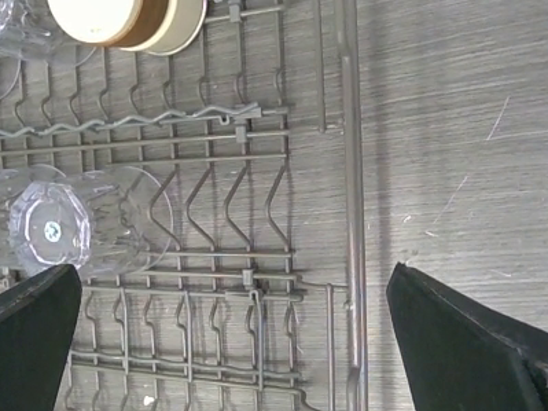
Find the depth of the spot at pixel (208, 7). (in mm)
390
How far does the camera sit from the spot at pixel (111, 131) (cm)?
42.5
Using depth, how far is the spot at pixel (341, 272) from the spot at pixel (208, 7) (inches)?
8.4
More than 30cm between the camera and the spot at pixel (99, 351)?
yes
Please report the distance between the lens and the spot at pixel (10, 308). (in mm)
104
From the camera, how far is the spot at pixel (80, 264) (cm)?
33.7
